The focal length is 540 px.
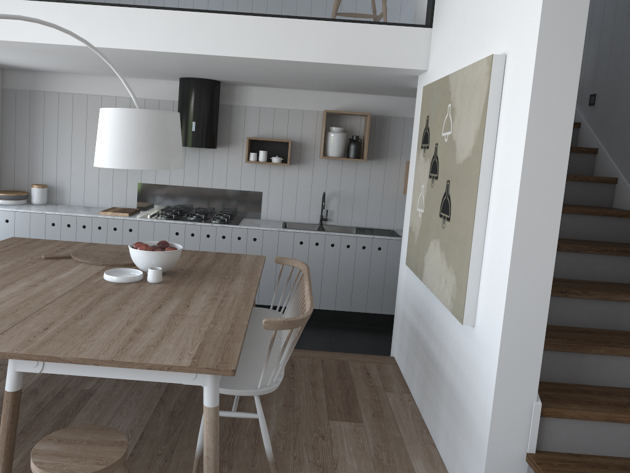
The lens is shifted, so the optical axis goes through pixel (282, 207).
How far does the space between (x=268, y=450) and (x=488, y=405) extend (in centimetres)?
99

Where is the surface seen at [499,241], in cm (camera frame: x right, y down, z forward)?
(91, 14, 229)

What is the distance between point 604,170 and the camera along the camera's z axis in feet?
11.9

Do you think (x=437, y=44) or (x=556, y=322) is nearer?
(x=556, y=322)

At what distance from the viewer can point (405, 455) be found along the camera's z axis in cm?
284

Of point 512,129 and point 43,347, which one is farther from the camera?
point 512,129

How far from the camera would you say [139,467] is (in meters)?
2.57

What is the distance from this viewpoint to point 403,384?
146 inches

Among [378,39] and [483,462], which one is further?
[378,39]

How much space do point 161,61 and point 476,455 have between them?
349cm

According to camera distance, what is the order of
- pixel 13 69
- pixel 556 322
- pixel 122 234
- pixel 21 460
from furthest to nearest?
pixel 13 69 > pixel 122 234 > pixel 556 322 > pixel 21 460

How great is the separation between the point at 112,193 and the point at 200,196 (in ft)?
3.13

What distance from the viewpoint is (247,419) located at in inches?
122

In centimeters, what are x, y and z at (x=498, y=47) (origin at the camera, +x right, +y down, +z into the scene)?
(97, -72, 247)

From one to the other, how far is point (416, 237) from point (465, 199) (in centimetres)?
97

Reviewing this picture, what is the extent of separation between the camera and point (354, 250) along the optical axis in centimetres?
531

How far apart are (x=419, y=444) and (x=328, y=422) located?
1.69 ft

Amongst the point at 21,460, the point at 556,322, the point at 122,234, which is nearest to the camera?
the point at 21,460

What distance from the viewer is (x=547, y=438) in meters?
2.26

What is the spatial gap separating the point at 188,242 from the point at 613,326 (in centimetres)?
367

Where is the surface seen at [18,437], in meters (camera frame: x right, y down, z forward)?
(-1.34, 1.16, 2.75)

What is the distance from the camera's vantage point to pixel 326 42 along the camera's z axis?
3798 millimetres

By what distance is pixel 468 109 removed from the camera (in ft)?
8.68
